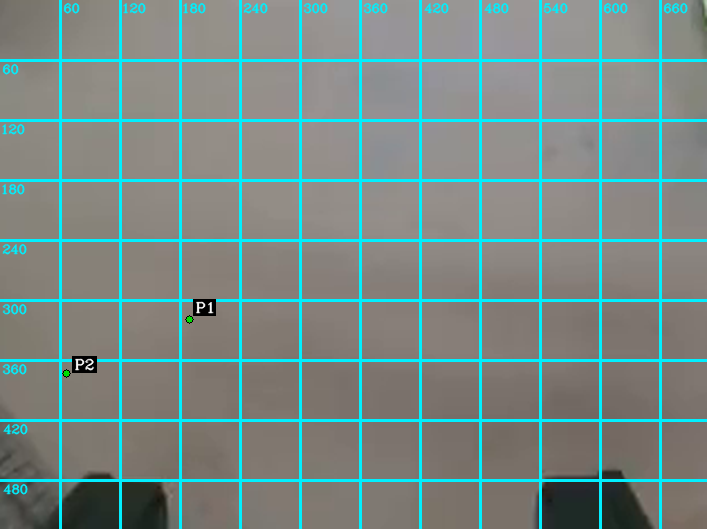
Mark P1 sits 65.8 cm from the camera.
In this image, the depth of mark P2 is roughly 67.4 cm.
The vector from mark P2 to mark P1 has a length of 10.5 cm.
